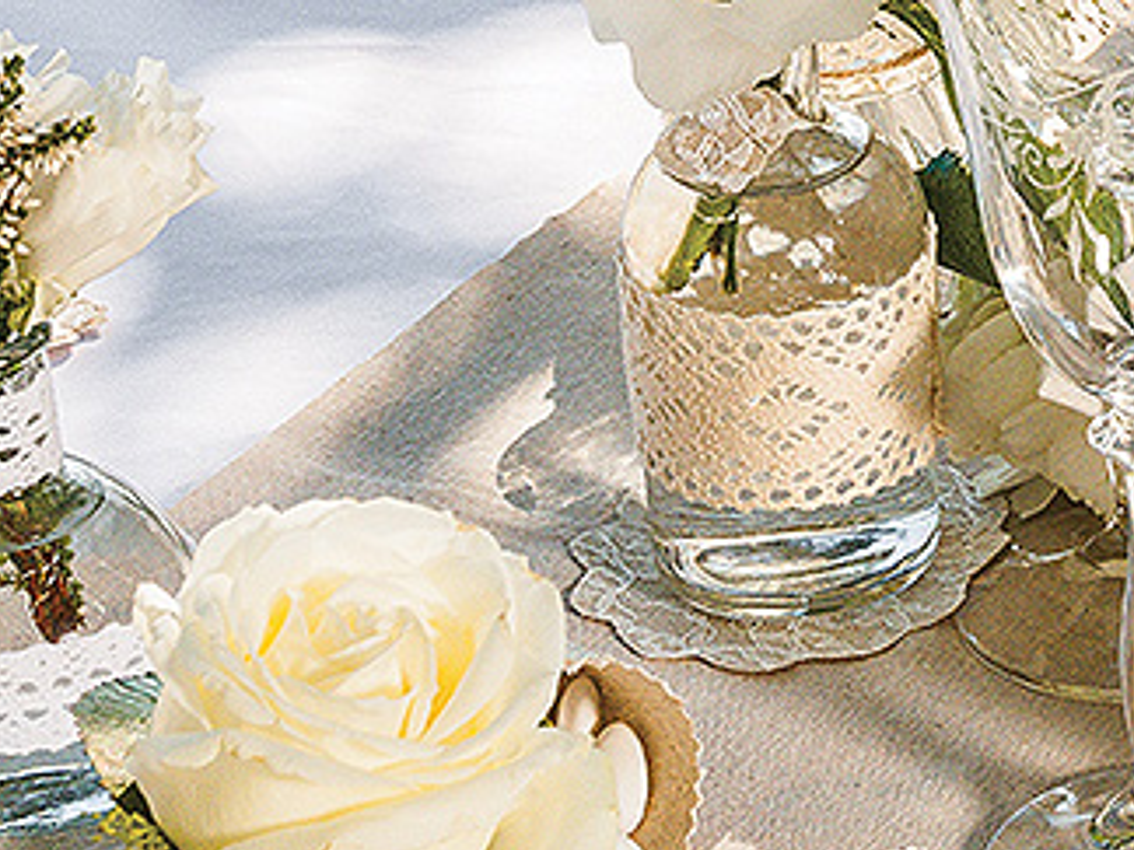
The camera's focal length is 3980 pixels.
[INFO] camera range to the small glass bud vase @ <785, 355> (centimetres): 87
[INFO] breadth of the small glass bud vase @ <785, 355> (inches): 3
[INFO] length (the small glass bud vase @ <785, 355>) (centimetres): 11
